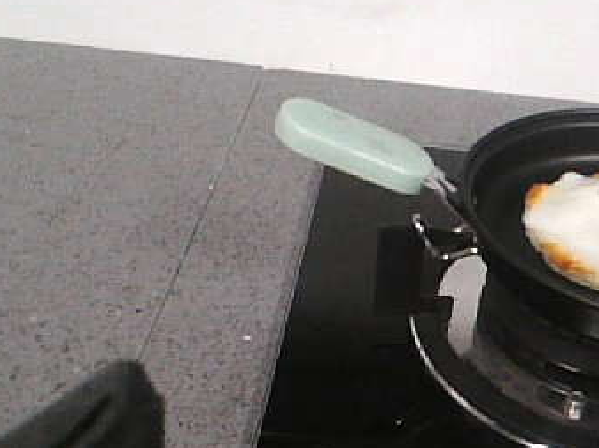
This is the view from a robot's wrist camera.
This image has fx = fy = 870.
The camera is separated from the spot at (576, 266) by 334mm.
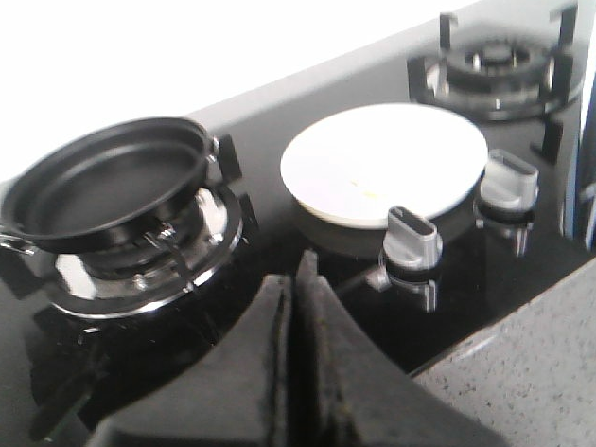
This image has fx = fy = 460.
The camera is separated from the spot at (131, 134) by 428mm.
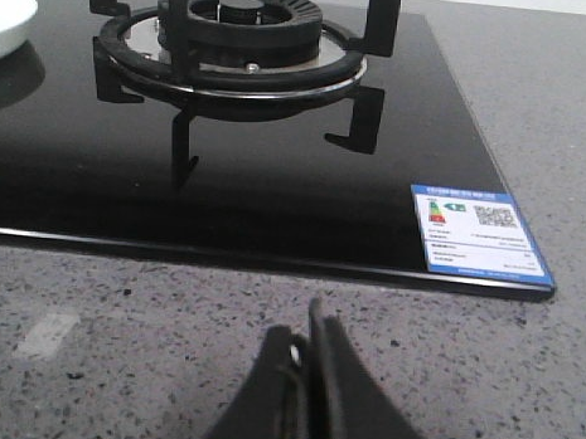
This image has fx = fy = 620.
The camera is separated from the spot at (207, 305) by 214mm.
